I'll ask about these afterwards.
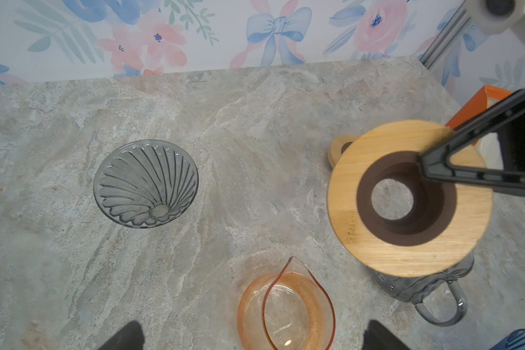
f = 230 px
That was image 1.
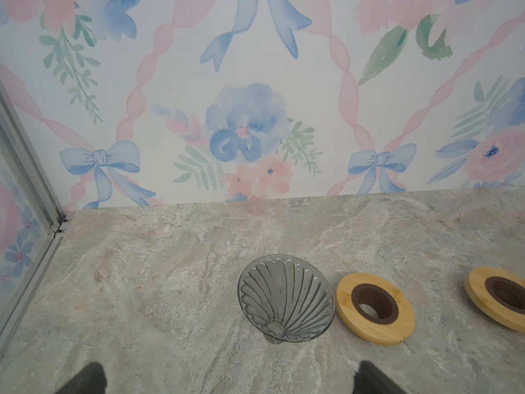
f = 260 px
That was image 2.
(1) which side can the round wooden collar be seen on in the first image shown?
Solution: right
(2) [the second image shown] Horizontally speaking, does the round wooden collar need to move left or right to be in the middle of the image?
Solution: left
